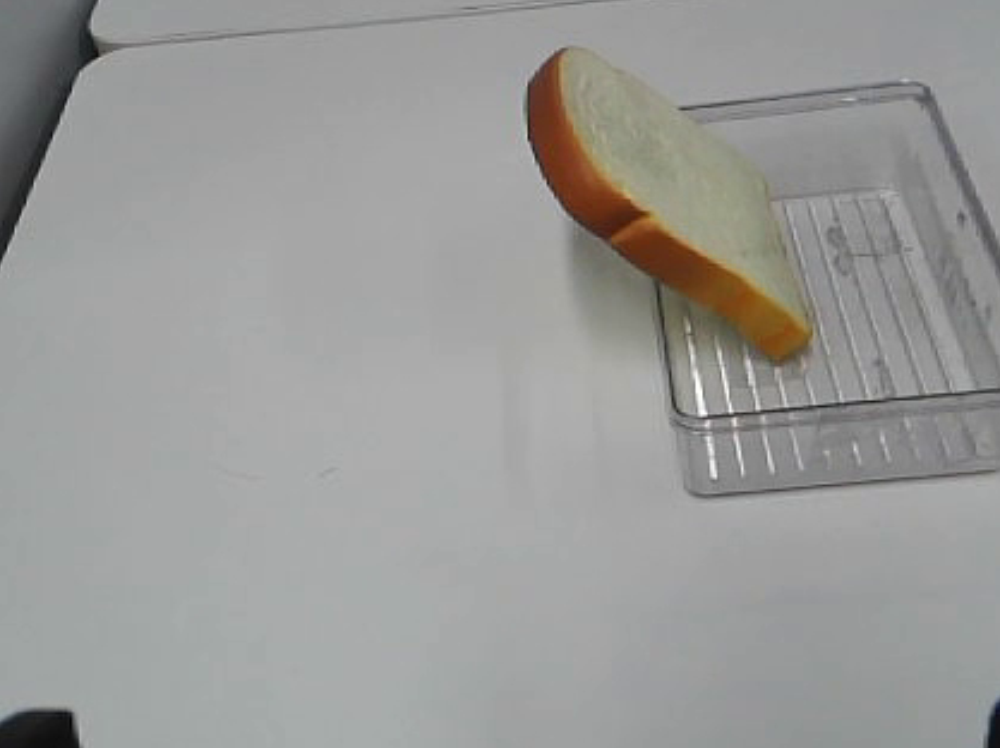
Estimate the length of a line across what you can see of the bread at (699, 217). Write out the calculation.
Real size ~ 13.9 cm
Endpoints: (528, 91), (803, 295)
Size in the image = sqrt((803 - 528)**2 + (295 - 91)**2) = 342 px
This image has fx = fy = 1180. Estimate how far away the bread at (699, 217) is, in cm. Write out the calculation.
Distance = focal length * real size / size in the image = 1180 * 13.9 / 342 = 48.0 cm
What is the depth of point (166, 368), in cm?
51.9
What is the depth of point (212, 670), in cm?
41.6
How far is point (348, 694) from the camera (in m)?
0.405
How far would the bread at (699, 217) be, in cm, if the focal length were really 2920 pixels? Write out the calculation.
Distance = focal length * real size / size in the image = 2920 * 13.9 / 342 = 118.7 cm
